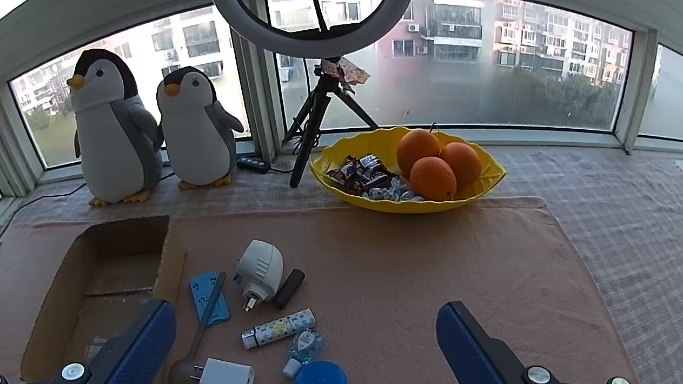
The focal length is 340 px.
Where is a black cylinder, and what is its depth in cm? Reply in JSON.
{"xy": [289, 289], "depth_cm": 38.3}
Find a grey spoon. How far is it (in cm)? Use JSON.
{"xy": [198, 339], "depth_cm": 34.5}
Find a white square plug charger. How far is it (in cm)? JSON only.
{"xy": [225, 379], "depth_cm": 28.8}
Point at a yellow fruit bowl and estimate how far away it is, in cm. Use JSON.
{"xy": [482, 187], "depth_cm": 46.5}
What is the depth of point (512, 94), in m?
0.58
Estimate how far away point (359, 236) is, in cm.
45.6
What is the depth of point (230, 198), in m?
0.56
